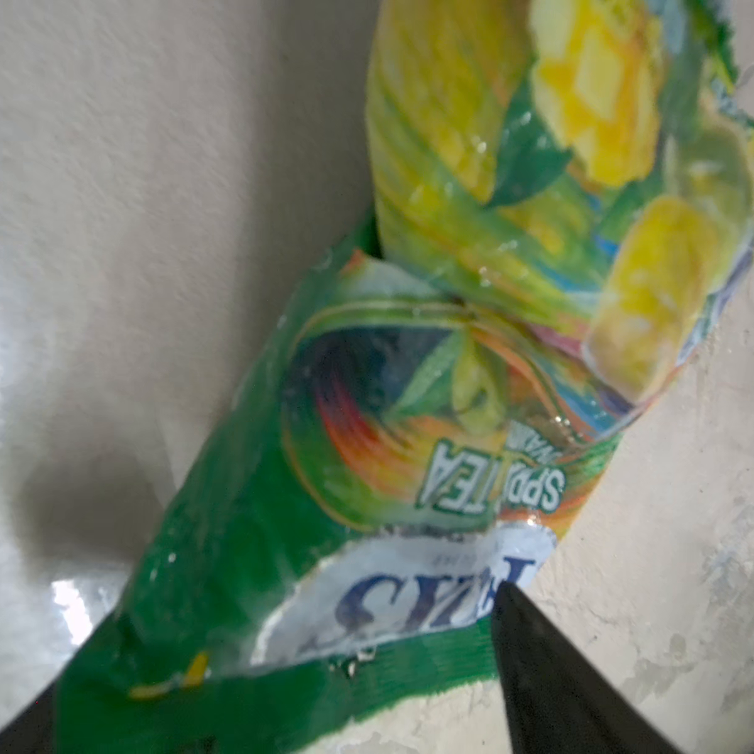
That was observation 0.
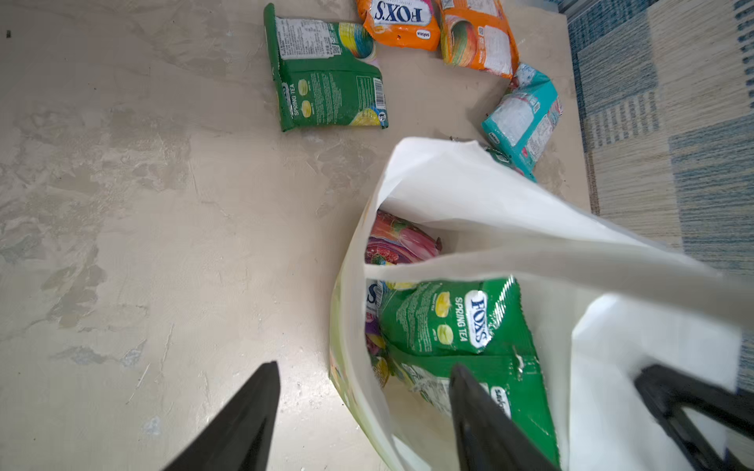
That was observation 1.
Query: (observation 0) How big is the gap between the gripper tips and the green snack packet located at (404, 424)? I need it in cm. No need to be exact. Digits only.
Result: 6
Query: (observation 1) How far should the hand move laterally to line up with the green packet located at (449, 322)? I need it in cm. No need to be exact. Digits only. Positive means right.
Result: 6
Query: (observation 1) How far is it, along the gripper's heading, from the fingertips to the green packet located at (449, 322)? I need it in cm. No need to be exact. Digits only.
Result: 8
